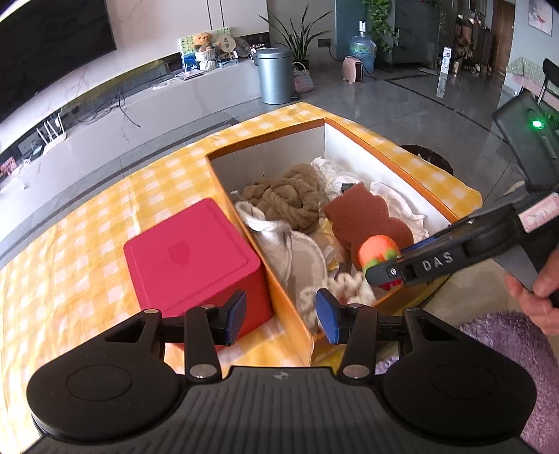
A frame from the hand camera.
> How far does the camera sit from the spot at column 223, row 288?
20.2 centimeters
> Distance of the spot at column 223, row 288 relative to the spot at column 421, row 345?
16.4 centimeters
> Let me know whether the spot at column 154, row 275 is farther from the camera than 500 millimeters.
No
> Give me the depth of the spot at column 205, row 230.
24.2 centimeters
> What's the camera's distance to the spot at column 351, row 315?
9.7 centimeters
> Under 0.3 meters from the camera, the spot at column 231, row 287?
Yes
